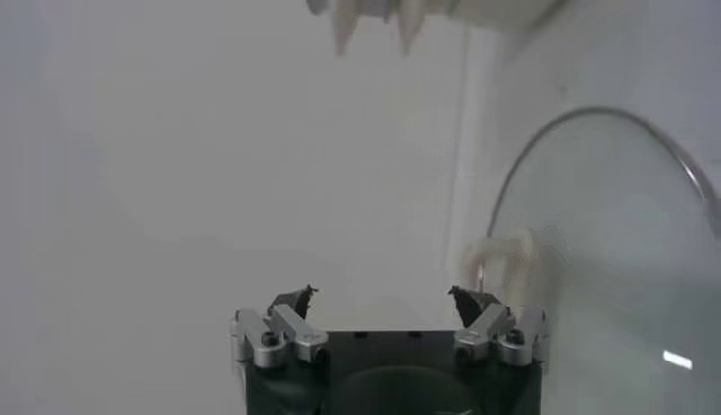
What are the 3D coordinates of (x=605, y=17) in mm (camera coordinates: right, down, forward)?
(177, -139, 267)

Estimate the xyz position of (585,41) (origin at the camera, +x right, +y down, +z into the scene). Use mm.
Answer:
(176, -132, 289)

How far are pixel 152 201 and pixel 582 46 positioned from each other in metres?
0.561

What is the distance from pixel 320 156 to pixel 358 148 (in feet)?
0.208

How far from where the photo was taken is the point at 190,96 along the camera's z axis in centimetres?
56.7

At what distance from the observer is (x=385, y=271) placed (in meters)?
0.602

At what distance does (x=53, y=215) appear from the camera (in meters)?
0.521

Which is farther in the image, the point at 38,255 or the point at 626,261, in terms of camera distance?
the point at 38,255

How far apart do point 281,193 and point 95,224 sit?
0.268 meters

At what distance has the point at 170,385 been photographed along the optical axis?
53.4 centimetres

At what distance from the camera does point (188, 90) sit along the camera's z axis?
0.568 m

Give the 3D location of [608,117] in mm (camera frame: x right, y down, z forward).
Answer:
(171, -63, 254)

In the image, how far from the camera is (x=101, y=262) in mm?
528

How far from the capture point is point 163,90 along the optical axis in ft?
1.842

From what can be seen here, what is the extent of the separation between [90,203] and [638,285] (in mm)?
640

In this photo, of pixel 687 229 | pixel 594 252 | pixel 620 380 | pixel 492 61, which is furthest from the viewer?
pixel 492 61

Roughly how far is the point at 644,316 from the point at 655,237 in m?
0.045

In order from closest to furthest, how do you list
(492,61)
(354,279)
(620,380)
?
(620,380)
(492,61)
(354,279)

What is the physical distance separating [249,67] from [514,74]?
0.396 meters

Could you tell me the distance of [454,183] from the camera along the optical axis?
61.4 centimetres

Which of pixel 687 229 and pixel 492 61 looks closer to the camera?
pixel 687 229

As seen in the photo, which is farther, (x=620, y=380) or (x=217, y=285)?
(x=217, y=285)

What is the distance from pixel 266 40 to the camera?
59.4 centimetres
